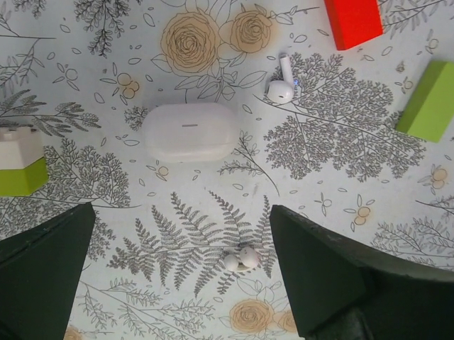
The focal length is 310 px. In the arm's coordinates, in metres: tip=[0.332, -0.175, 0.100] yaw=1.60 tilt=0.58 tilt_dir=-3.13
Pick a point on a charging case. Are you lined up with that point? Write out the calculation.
Charging case: pixel (191, 131)
Going straight down, the gripper lands at: (180, 164)
Offset right in the picture ~ 0.007 m
Offset up in the picture ~ 0.030 m
Picture right, in the arm's axes = (cos(yaw), sin(yaw)) = (cos(1.60), sin(1.60)) = (-0.029, 1.000)
Picture up, in the arm's axes = (-sin(yaw), cos(yaw)) = (-1.000, -0.029)
Move = offset right * picture right + offset up * picture up = 0.007 * (-0.029, 1.000) + 0.030 * (-1.000, -0.029) = (-0.030, 0.006) m
New position = tip + move = (0.332, -0.175) + (-0.030, 0.006) = (0.302, -0.169) m
Distance to move = sqrt((-0.030)**2 + 0.006**2) = 0.031 m
Lined up (within 0.02 m)? 0.031 >= 0.02, so no
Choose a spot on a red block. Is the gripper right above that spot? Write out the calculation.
Red block: pixel (353, 14)
Going straight down, the gripper lands at: (180, 164)
Offset right in the picture ~ 0.107 m
Offset up in the picture ~ 0.102 m
Picture right, in the arm's axes = (cos(yaw), sin(yaw)) = (cos(1.60), sin(1.60)) = (-0.029, 1.000)
Picture up, in the arm's axes = (-sin(yaw), cos(yaw)) = (-1.000, -0.029)
Move = offset right * picture right + offset up * picture up = 0.107 * (-0.029, 1.000) + 0.102 * (-1.000, -0.029) = (-0.105, 0.104) m
New position = tip + move = (0.332, -0.175) + (-0.105, 0.104) = (0.227, -0.071) m
Distance to move = sqrt((-0.105)**2 + 0.104**2) = 0.148 m
Lined up (within 0.02 m)? 0.148 >= 0.02, so no
